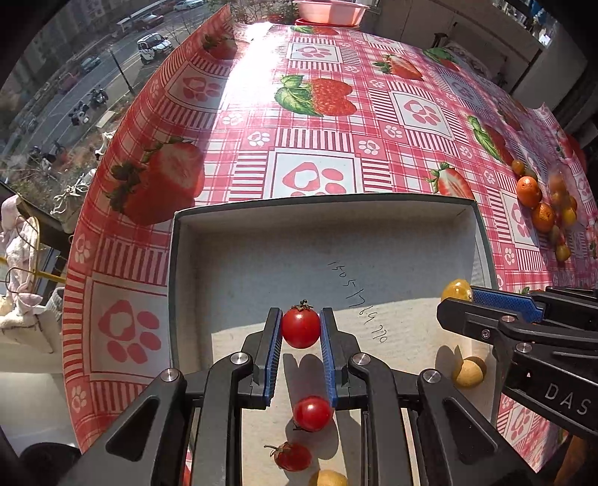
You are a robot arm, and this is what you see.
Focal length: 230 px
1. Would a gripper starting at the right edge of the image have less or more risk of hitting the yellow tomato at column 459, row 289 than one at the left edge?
More
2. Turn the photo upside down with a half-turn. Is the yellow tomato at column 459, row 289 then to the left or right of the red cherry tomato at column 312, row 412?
Left
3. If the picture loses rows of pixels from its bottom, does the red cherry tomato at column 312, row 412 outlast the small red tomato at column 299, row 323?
No
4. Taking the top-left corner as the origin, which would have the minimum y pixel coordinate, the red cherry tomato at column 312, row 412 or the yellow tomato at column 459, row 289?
The yellow tomato
